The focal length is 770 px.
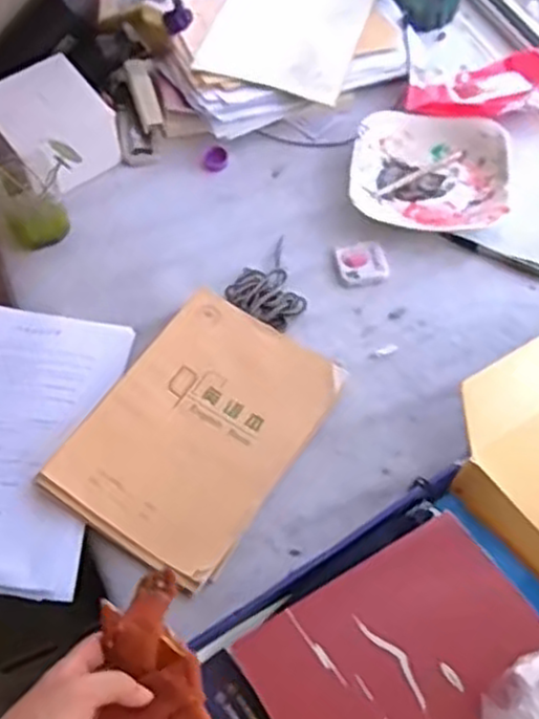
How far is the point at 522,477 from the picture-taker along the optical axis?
0.665m

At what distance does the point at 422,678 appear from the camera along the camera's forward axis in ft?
1.813

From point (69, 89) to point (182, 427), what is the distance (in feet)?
1.472

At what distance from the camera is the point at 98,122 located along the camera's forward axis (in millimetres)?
919

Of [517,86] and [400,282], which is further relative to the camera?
[517,86]

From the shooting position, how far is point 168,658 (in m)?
0.486

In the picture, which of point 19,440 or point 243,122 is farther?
point 243,122

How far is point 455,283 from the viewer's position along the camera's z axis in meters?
0.854

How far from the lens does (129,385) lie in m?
0.743

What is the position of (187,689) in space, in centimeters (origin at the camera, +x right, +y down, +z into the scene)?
(-5.2, 20.9, 47.3)

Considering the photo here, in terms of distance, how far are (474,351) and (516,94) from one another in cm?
33.5

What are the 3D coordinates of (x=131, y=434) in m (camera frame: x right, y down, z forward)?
(-0.130, 0.071, 0.717)

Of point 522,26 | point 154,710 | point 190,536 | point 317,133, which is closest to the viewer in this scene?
point 154,710

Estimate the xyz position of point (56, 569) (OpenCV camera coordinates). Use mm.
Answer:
(-191, 188, 672)

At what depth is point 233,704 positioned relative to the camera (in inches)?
22.92

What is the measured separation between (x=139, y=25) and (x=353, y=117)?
0.925ft

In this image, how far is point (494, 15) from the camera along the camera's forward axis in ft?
3.549

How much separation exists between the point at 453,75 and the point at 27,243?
557 mm

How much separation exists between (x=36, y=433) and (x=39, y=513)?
0.080 metres

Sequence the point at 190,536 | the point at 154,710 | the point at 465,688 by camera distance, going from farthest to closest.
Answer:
the point at 190,536 > the point at 465,688 > the point at 154,710

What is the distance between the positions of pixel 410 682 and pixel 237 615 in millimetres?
141

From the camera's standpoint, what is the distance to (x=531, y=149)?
907 mm

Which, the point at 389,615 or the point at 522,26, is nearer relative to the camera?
the point at 389,615
